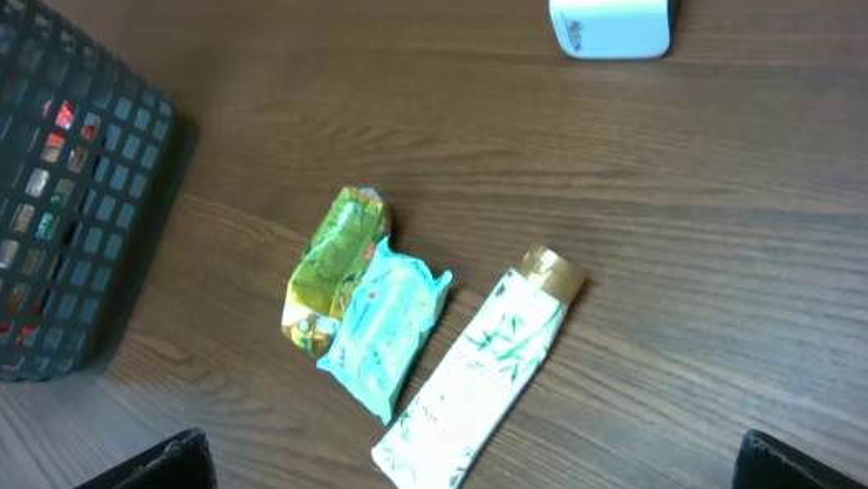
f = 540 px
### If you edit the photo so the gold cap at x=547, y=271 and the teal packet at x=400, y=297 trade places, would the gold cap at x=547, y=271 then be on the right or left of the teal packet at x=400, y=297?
left

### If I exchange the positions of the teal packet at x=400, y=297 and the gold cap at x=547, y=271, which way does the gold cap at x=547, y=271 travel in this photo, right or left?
left

